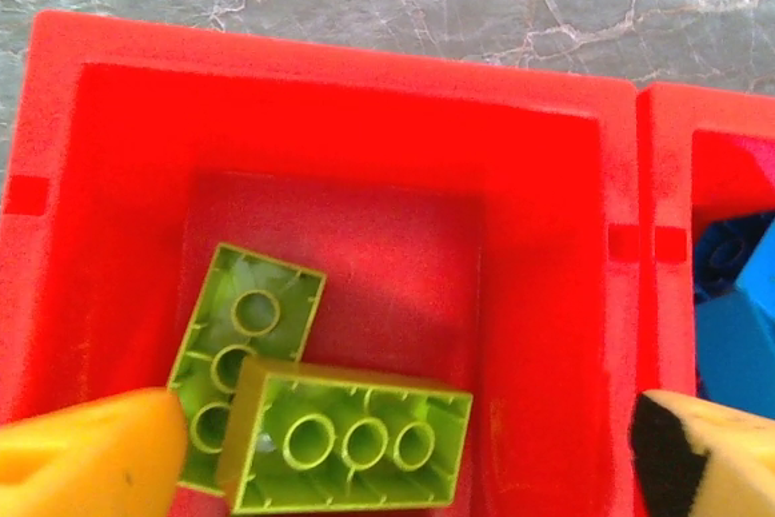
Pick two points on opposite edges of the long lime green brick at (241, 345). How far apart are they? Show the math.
True span ≈ 6.2 cm
Edge pixels: (191, 487), (273, 259)
Span in the image = sqrt((273 - 191)^2 + (487 - 259)^2) = 242 px
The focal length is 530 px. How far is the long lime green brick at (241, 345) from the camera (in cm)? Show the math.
Distance = focal length * true span / span in the image = 530 * 6.2 / 242 = 13.6 cm
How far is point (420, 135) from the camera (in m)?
0.12
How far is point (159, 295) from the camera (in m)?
0.15
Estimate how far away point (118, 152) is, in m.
0.11
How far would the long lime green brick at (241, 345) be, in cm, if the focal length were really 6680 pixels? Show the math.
Distance = focal length * true span / span in the image = 6680 * 6.2 / 242 = 171.1 cm
